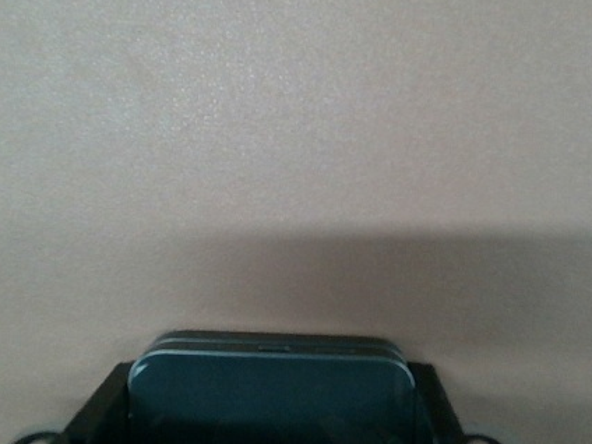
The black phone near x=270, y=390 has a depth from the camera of 14 centimeters.
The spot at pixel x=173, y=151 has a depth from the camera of 15 centimeters.
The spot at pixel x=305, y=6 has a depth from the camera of 14 centimeters.
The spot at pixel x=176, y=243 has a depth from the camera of 15 centimeters.
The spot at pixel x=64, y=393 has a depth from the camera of 16 centimeters.
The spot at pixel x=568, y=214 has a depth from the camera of 14 centimeters.
